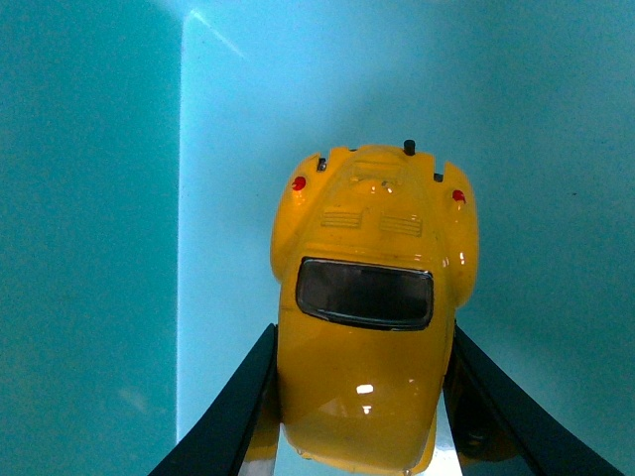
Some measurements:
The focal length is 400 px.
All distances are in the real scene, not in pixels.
Query: How far are the spot at pixel (519, 167) and the spot at pixel (610, 372) from each other?
Result: 7.0 cm
Query: How far are the spot at pixel (187, 254) and the spot at pixel (617, 244) from each other?
Result: 16.1 cm
Query: How far are the spot at pixel (360, 135) and the spot at pixel (196, 286) from each other?
Result: 9.5 cm
Query: Which is nearest the camera out of the spot at pixel (187, 254) and the spot at pixel (360, 135)?
Result: the spot at pixel (360, 135)
